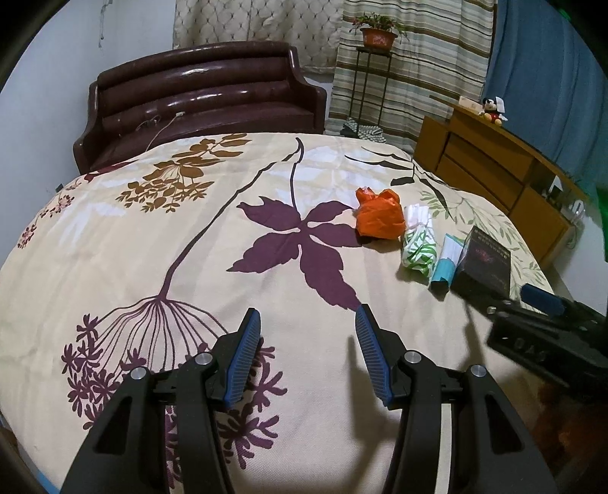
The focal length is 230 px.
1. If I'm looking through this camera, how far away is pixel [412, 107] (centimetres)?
approx. 164.9 centimetres
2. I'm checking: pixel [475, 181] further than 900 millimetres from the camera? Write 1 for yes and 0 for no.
1
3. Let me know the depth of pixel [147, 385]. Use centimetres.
approx. 5.6 centimetres
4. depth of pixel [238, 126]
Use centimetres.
approx. 133.0 centimetres
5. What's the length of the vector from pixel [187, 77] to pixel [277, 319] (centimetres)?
approx. 210.1 centimetres
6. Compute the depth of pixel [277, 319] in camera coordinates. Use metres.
approx. 0.139 metres
